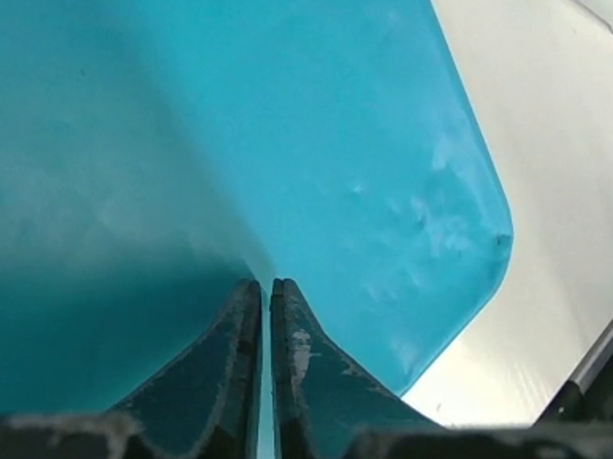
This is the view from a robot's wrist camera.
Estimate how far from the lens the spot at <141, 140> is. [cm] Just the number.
13.4
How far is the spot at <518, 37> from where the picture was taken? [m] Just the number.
0.296
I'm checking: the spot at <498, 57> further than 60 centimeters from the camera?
No.
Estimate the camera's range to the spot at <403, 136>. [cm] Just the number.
17.5
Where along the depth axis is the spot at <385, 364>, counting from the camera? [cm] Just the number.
17.5
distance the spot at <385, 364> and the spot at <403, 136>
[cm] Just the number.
5.8
